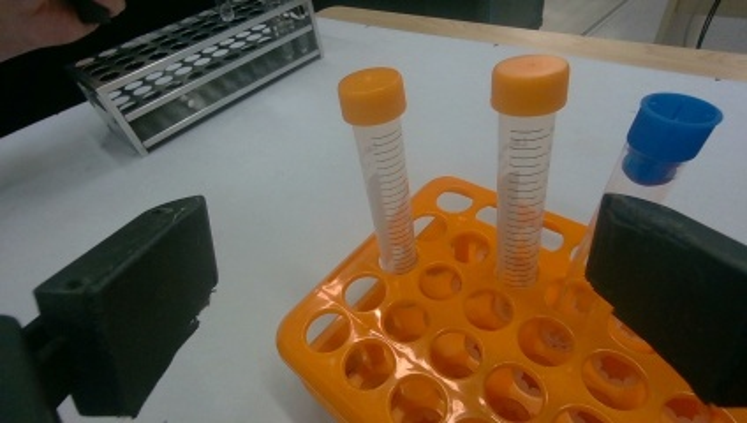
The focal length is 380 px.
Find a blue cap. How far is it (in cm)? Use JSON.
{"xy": [675, 122], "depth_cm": 8.6}
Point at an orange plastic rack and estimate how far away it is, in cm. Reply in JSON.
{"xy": [423, 346], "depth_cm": 14.1}
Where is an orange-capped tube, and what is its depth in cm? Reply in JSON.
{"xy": [372, 89], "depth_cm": 11.6}
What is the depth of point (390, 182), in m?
0.14
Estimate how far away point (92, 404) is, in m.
0.06
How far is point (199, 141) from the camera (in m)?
0.38
